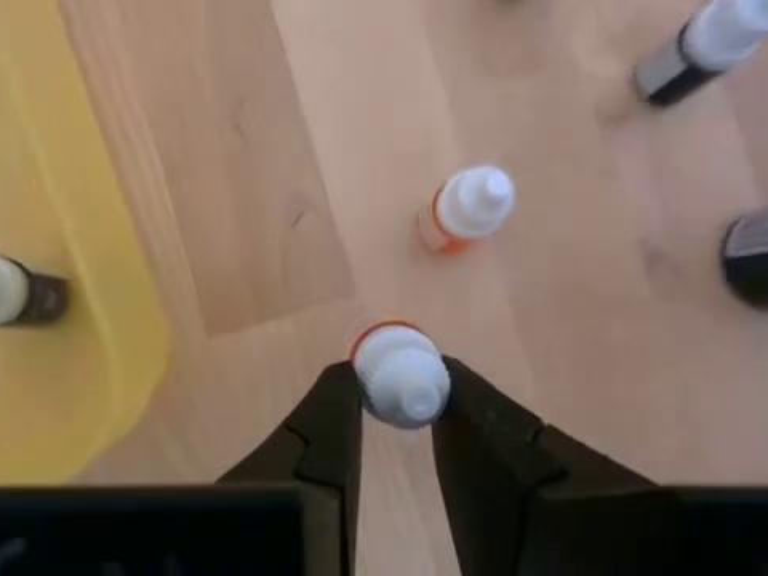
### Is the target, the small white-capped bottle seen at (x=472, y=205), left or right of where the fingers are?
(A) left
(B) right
B

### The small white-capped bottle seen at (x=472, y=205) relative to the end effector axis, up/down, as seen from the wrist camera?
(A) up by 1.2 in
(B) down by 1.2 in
A

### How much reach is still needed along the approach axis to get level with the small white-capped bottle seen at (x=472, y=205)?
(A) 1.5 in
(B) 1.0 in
B

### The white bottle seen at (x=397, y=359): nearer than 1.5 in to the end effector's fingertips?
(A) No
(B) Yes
B

